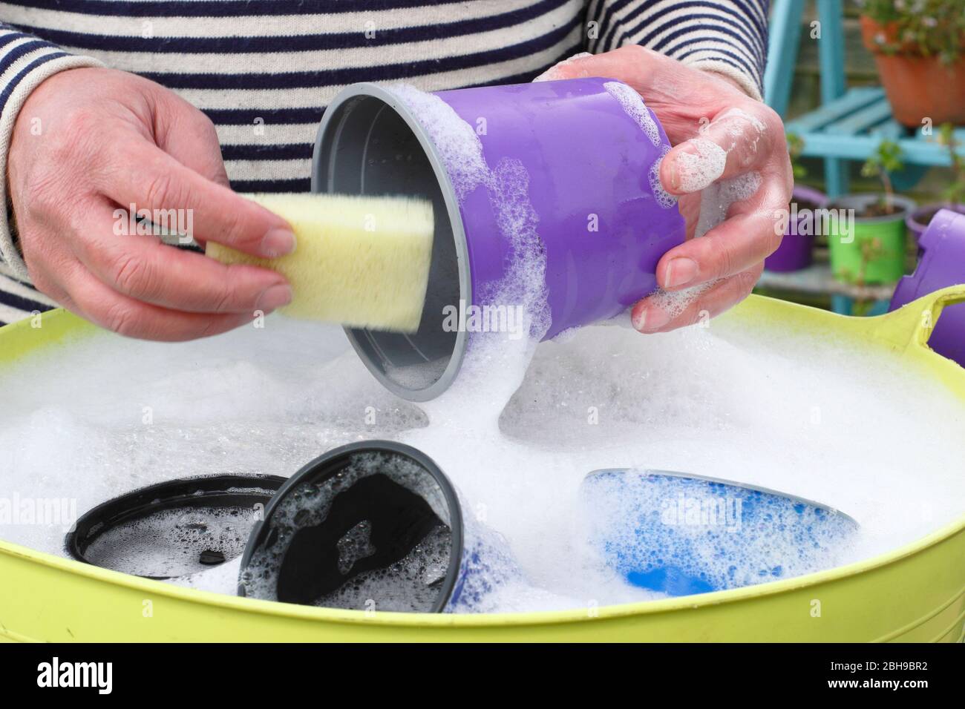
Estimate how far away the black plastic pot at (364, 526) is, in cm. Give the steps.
Opposite edges: (243, 552), (463, 552)
Real size ≈ 13.7 cm
Size in the image = 463 - 243 = 220 px
Focal length ≈ 980 px
Distance = focal length · real size / size in the image = 980 · 13.7 / 220 = 61.0 cm
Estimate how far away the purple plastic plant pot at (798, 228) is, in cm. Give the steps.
Opposite edges: (816, 189), (784, 273)
Real size ≈ 24.8 cm
Size in the image = √((816 - 784)² + (273 - 189)²) = 90 px
Distance = focal length · real size / size in the image = 980 · 24.8 / 90 = 270.0 cm
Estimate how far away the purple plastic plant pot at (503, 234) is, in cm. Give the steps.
Opposite edges: (316, 192), (663, 192)
Real size ≈ 25.3 cm
Size in the image = 663 - 316 = 347 px
Distance = focal length · real size / size in the image = 980 · 25.3 / 347 = 71.5 cm
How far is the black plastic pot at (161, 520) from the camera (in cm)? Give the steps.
Opposite edges: (64, 542), (263, 509)
Real size ≈ 14.8 cm
Size in the image = √((263 - 64)² + (542 - 509)²) = 202 px
Distance = focal length · real size / size in the image = 980 · 14.8 / 202 = 71.8 cm
